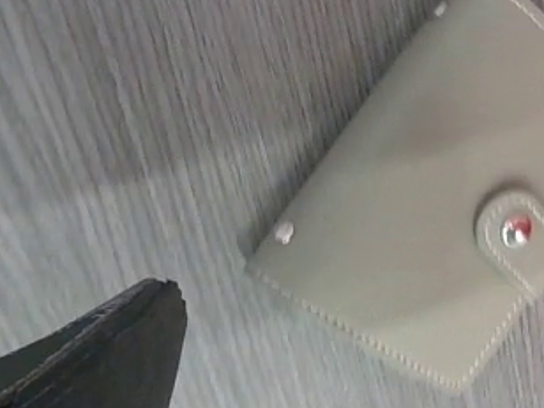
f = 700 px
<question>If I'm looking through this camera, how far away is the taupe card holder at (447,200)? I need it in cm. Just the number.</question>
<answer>19.0</answer>
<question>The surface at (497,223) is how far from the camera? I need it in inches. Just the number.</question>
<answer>7.5</answer>
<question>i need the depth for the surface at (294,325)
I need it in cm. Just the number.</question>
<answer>20.9</answer>
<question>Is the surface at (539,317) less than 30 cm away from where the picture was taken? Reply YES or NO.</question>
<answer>YES</answer>
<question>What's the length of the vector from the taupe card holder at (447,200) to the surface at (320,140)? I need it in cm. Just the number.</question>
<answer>4.0</answer>
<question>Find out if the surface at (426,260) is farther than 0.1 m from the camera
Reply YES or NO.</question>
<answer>YES</answer>
